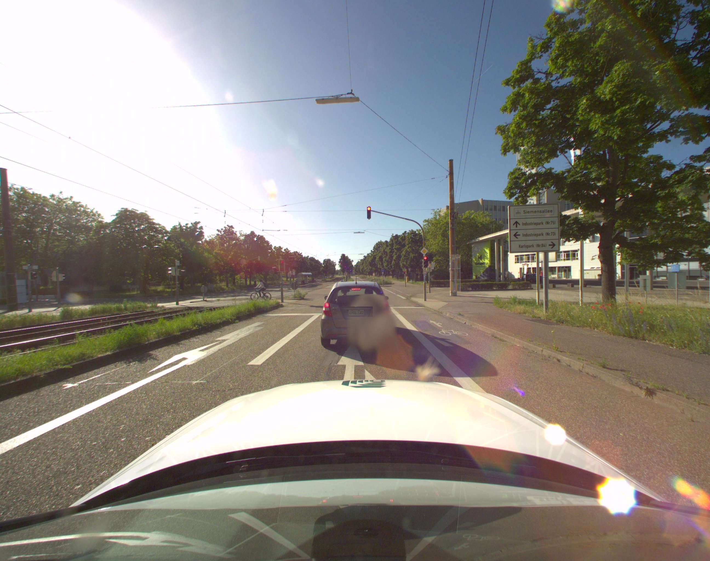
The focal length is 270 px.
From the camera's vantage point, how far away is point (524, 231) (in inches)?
397

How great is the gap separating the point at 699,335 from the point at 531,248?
5.48m

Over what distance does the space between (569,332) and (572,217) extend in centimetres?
726

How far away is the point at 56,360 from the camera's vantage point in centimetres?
457

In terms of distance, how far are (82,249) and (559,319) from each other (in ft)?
193

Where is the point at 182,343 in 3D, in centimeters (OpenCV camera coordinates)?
(-451, 162, 677)

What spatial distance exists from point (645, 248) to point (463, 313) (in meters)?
7.20

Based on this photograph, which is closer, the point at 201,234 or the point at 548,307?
the point at 548,307

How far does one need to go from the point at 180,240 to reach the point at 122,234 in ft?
24.4

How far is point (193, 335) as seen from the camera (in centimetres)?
770

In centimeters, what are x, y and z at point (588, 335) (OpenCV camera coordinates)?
(563, 139, 655)

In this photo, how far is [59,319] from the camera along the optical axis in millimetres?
11462

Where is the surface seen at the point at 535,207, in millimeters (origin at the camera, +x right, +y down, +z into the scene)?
(6636, -2674, 10063)

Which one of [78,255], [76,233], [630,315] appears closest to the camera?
[630,315]

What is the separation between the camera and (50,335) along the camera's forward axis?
823 cm

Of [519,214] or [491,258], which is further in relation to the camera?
[491,258]

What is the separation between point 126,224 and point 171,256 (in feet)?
27.4

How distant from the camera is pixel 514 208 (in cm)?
1011

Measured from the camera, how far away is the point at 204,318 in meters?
8.86

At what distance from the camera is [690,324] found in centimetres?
516

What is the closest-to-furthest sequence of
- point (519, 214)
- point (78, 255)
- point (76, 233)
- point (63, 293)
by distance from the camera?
1. point (519, 214)
2. point (63, 293)
3. point (78, 255)
4. point (76, 233)

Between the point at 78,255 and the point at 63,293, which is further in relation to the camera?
the point at 78,255

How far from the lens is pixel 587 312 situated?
809 centimetres
